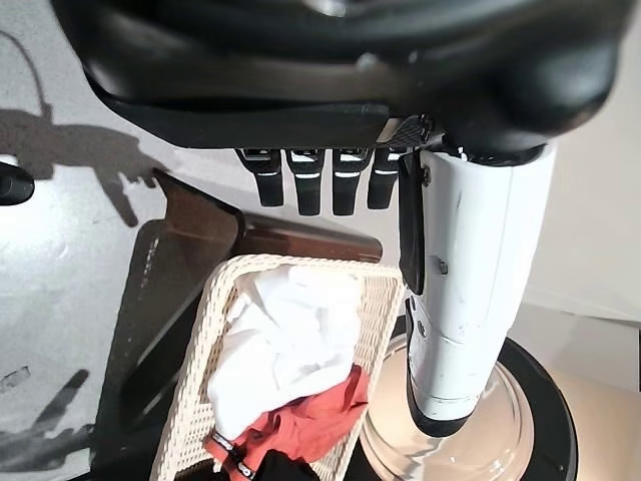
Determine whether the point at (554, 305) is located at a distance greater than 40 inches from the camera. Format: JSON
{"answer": true}

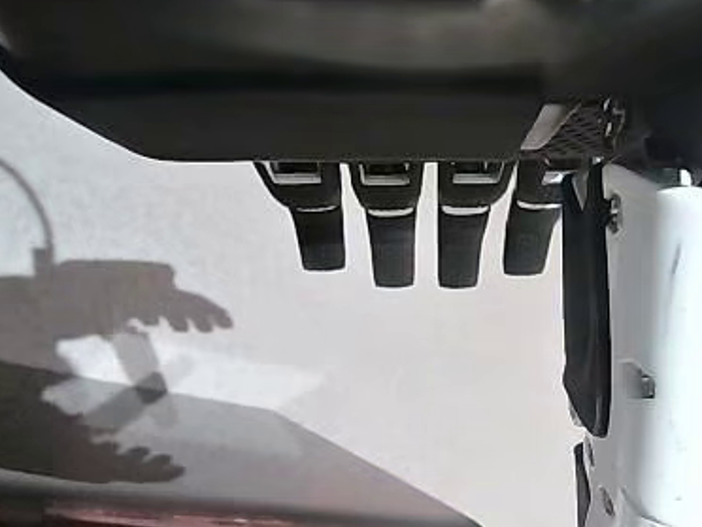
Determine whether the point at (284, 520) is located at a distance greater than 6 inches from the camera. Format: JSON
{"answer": true}

